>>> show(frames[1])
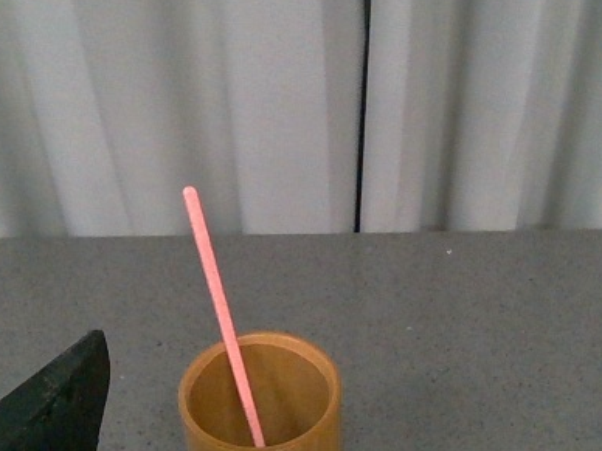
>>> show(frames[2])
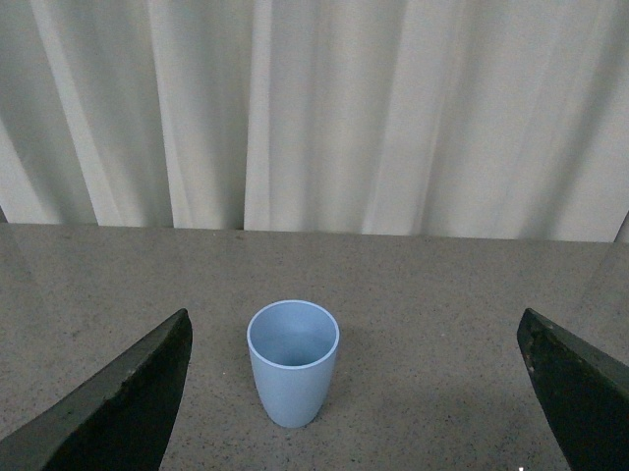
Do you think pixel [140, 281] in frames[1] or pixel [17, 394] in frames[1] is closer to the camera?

pixel [17, 394] in frames[1]

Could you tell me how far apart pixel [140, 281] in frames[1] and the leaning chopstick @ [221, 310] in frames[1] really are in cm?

29.3

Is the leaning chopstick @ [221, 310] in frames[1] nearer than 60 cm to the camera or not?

yes

